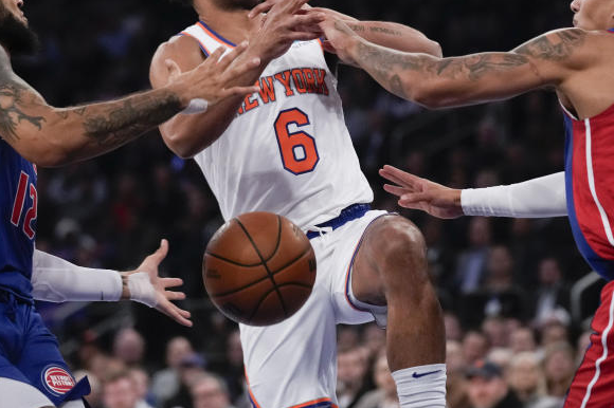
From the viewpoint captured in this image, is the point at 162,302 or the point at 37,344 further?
the point at 162,302

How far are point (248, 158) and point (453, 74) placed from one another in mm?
1180

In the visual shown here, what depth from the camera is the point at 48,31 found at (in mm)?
21167

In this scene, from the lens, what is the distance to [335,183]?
5.32 m

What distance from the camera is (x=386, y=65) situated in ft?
15.7

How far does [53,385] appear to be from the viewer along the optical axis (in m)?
4.26

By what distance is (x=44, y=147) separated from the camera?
3.96 m

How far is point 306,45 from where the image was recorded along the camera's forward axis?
549 centimetres

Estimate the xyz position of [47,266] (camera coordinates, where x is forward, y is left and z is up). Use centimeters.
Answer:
(499, 109, -26)

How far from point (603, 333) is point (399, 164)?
35.3 ft

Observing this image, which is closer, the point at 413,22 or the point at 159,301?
the point at 159,301

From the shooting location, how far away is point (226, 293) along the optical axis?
15.8ft

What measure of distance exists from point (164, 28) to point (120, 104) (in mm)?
16418

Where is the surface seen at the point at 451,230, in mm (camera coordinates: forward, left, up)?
(13264, -1613, -301)

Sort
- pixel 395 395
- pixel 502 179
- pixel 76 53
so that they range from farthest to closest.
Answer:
pixel 76 53 → pixel 502 179 → pixel 395 395

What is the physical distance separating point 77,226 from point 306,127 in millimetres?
11477

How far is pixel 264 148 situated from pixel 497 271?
733 centimetres

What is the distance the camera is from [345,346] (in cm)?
1064

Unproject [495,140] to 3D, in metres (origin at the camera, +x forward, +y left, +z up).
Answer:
(14.74, -2.35, 0.80)

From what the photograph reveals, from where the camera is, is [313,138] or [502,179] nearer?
[313,138]

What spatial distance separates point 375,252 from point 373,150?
10.3 metres

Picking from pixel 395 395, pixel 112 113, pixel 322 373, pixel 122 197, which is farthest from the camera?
pixel 122 197

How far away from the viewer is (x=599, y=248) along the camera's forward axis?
4350 millimetres
